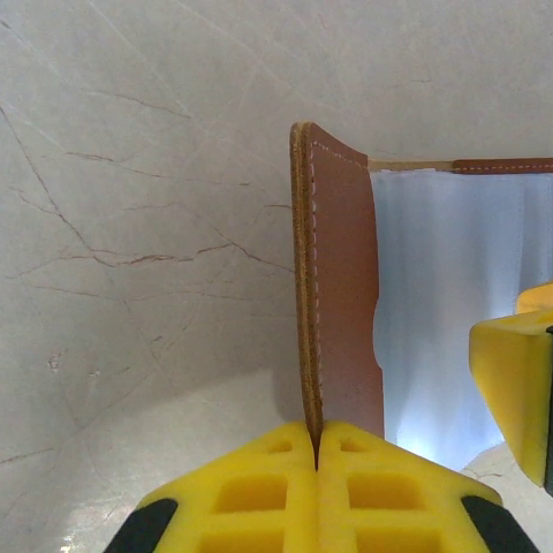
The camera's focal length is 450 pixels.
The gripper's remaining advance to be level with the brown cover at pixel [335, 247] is 34 mm.
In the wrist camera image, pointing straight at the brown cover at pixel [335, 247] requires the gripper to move up.
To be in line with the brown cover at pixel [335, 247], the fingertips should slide 5 mm right.
